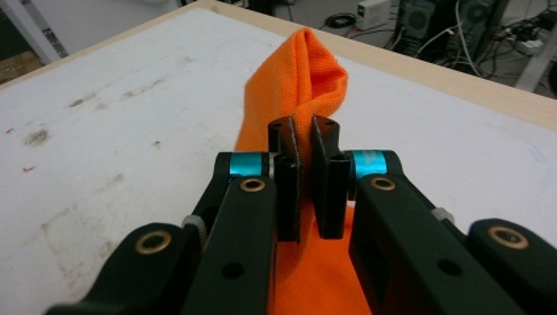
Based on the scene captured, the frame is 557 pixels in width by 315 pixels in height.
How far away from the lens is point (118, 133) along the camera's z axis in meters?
0.32

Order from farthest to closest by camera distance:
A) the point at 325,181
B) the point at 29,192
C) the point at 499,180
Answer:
the point at 29,192, the point at 499,180, the point at 325,181

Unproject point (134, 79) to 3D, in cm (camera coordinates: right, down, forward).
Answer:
(-20.2, -11.0, 40.0)

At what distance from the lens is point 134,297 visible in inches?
1.81

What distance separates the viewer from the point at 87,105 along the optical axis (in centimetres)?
36.8

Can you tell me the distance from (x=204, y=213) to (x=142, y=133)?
0.28m

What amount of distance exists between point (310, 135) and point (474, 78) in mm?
303

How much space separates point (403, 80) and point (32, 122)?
455mm

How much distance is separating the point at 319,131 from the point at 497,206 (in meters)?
0.19

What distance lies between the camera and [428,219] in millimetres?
62

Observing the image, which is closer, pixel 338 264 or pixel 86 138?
pixel 338 264

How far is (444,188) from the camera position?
0.22 metres

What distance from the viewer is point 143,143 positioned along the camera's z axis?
304 millimetres

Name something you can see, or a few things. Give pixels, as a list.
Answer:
- shirt (309,72)

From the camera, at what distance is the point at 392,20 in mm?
1882

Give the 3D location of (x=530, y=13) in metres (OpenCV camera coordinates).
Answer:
(1.484, -0.845, 1.676)

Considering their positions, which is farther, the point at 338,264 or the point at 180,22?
the point at 180,22

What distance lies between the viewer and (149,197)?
0.829ft
